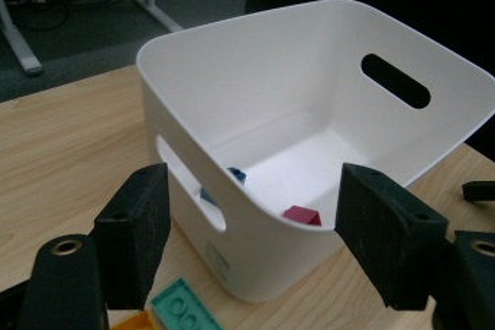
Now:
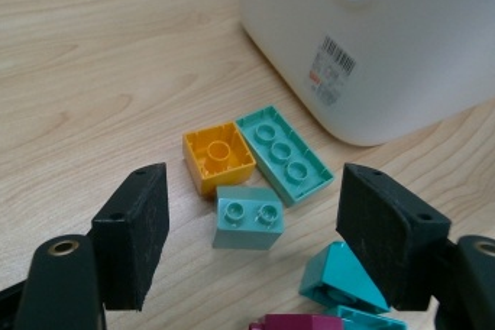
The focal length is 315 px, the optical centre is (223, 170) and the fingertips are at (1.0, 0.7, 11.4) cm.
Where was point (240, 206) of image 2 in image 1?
out of view
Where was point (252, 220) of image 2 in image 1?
out of view
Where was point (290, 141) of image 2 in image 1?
[196, 310]
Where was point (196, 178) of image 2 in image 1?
out of view
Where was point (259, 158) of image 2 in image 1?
out of view
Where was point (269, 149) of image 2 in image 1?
[179, 322]
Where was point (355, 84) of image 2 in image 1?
[234, 276]
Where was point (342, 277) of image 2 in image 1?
out of view
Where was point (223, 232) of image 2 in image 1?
out of view
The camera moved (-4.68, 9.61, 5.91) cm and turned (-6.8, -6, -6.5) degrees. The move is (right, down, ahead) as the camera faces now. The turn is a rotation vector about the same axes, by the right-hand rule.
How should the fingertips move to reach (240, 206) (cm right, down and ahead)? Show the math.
Match in image 1: out of view, so can't triangulate
Estimated depth ≈ 14.8 cm
Right of the camera = (x − centre x) × depth ÷ focal length = (240 − 223) × 14.8 ÷ 315 = 0.8 cm
Down from the camera = (y − centre y) × depth ÷ focal length = (206 − 170) × 14.8 ÷ 315 = 1.7 cm
From the fingertips = (right, down, depth) − fingertips = (0.8, 1.7, 14.8) − (1.0, 0.7, 11.4) = (-0.2, 1.0, 3.4) cm
Between the fingers? no
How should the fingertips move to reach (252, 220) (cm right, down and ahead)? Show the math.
Match in image 1: out of view, so can't triangulate
Estimated depth ≈ 14.9 cm
Right of the camera = (x − centre x) × depth ÷ focal length = (252 − 223) × 14.9 ÷ 315 = 1.4 cm
Down from the camera = (y − centre y) × depth ÷ focal length = (220 − 170) × 14.9 ÷ 315 = 2.4 cm
From the fingertips = (right, down, depth) − fingertips = (1.4, 2.4, 14.9) − (1.0, 0.7, 11.4) = (0.4, 1.7, 3.5) cm
Between the fingers? no
